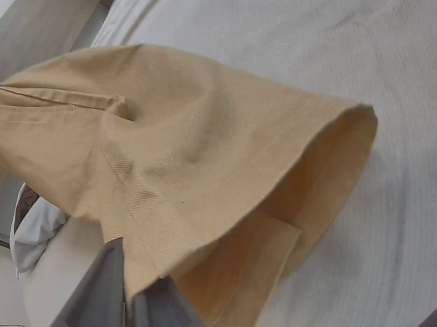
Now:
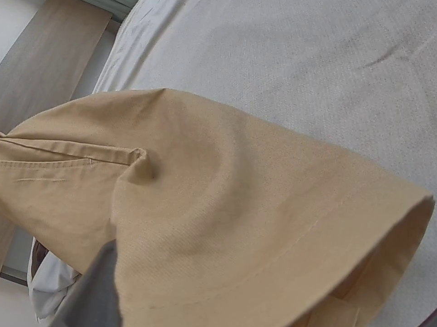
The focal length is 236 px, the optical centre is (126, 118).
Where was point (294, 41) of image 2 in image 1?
[268, 11]
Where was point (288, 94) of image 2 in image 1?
[257, 54]
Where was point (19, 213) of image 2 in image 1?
[8, 151]
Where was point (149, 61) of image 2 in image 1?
[139, 32]
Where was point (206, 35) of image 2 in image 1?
[193, 6]
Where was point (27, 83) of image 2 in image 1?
[18, 50]
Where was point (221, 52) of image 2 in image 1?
[204, 21]
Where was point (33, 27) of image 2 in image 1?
out of view
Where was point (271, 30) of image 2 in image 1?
[250, 2]
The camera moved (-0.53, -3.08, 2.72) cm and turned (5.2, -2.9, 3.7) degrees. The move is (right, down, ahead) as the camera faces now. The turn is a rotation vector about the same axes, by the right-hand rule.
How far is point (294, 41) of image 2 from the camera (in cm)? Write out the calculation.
Match in image 1: (268, 11)
Lens distortion: too large to triangulate
Estimated depth ~ 18.6 cm
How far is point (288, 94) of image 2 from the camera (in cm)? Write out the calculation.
Match in image 1: (257, 54)
Lens distortion: too large to triangulate
Estimated depth ~ 17.5 cm
